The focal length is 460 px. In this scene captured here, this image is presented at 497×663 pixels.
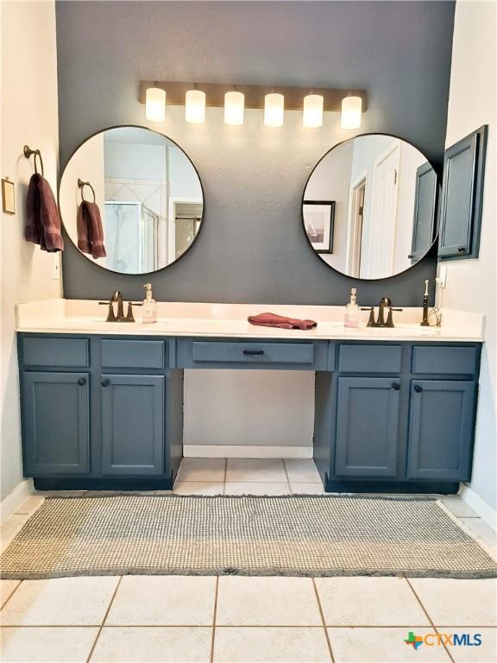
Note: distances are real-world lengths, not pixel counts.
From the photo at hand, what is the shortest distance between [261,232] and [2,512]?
1938 mm

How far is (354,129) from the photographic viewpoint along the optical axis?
2668 millimetres

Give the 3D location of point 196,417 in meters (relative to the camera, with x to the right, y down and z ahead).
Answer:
(-0.32, 0.52, 2.78)

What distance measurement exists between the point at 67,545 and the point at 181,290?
1.46 metres

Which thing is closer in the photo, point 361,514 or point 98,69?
point 361,514

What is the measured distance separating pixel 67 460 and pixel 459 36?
308 centimetres

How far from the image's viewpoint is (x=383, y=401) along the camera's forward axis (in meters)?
2.29

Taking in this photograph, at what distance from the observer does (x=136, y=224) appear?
265 centimetres

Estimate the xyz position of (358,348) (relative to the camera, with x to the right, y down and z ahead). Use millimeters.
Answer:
(544, 83, 2264)

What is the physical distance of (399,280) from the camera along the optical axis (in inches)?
109

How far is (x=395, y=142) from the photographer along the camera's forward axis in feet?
8.80

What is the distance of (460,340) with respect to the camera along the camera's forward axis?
2.24 meters

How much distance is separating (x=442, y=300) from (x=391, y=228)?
519 mm

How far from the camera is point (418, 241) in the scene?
2.73m

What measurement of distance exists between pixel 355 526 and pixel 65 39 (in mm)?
2972

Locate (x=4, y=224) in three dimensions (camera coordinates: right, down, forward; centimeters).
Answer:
(-108, -47, 202)

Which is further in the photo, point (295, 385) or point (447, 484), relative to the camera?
point (295, 385)

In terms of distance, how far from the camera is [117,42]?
2.59 m

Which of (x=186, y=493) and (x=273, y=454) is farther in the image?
(x=273, y=454)

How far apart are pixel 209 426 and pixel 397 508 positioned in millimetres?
1150

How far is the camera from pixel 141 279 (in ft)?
8.93
